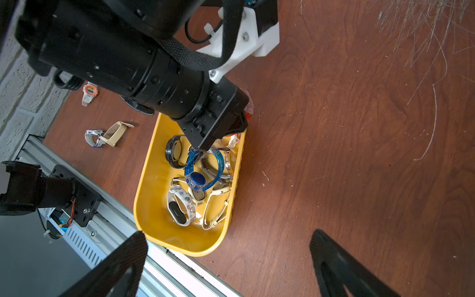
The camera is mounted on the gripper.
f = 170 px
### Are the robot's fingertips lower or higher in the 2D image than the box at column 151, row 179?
lower

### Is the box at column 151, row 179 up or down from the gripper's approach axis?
down

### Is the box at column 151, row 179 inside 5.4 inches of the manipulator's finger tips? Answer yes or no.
no

